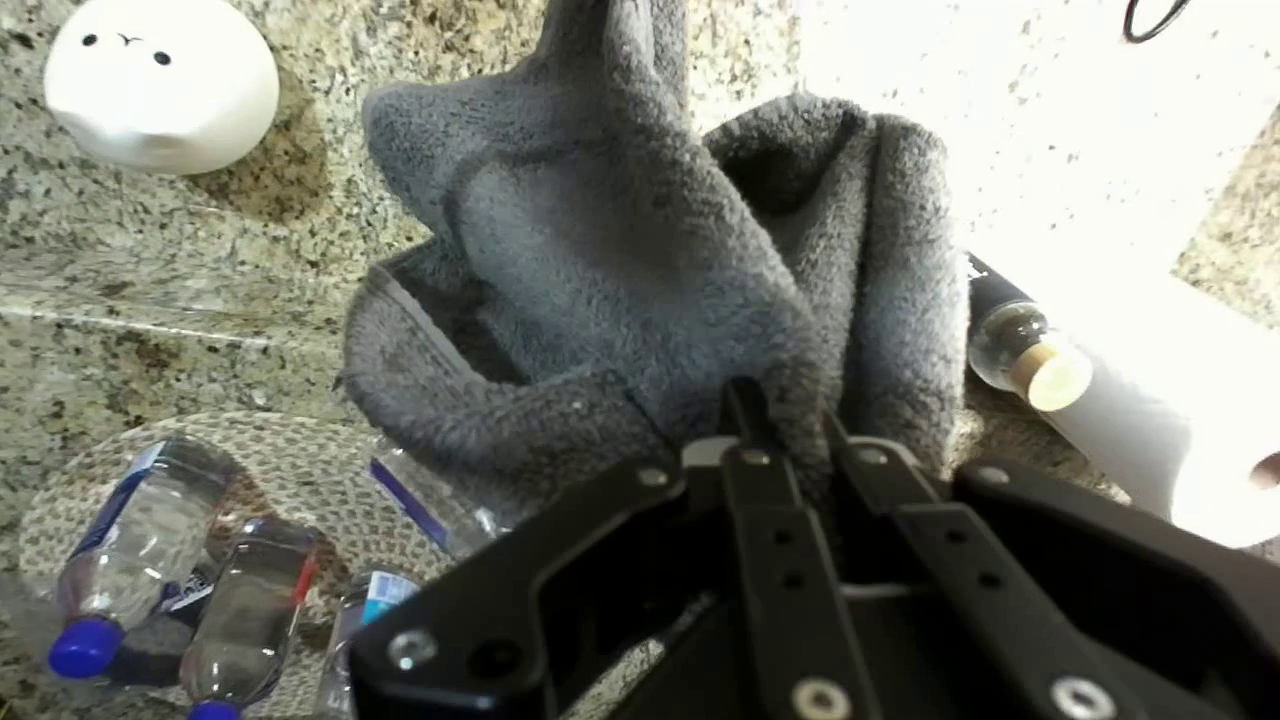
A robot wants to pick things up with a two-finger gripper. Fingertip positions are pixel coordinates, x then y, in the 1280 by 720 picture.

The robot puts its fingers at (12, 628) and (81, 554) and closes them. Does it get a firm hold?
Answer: No

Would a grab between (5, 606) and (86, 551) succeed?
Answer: No

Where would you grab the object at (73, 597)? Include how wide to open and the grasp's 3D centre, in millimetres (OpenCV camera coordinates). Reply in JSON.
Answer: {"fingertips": [[52, 589], [151, 641]], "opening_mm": 64, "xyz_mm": [-327, 154, 444]}

